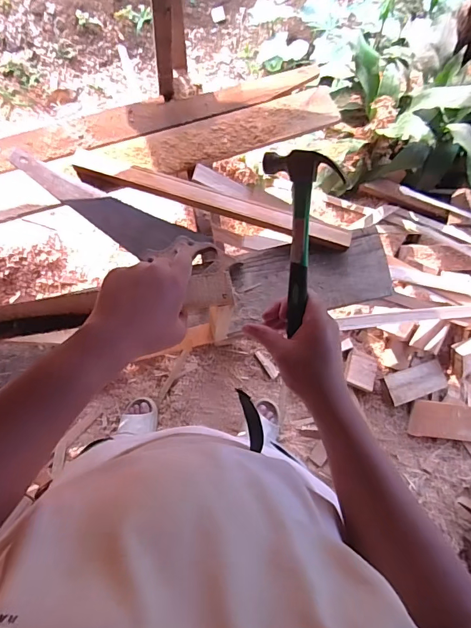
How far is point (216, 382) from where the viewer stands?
1425mm

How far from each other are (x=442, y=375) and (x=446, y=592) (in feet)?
3.840

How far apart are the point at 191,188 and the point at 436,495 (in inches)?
50.65

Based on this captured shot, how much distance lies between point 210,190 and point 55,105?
65.97 inches

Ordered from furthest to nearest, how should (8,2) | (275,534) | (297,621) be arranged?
(8,2) > (275,534) > (297,621)

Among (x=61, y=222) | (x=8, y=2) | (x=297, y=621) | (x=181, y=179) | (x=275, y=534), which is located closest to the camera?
(x=297, y=621)

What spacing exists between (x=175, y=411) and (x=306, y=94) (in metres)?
1.010

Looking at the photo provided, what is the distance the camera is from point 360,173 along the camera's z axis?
137.1cm

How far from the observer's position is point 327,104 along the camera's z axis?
917mm

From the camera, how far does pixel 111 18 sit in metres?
2.116

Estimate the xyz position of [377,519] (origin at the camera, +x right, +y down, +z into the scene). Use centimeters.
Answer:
(14.0, 20.3, 40.2)

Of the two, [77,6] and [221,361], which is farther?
[77,6]

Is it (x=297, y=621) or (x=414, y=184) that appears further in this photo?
(x=414, y=184)

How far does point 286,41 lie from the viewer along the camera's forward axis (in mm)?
2135

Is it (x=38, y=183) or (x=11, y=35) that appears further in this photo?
(x=11, y=35)

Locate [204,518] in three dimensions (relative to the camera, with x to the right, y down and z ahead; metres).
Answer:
(-0.022, 0.148, 0.297)

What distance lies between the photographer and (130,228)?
2.744 ft

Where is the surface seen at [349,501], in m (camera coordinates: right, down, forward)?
(0.119, 0.196, 0.427)

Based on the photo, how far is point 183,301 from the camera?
1.531 ft

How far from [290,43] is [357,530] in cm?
236.4

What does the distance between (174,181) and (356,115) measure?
84.0cm

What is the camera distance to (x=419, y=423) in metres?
1.395

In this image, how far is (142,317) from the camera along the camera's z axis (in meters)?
0.430
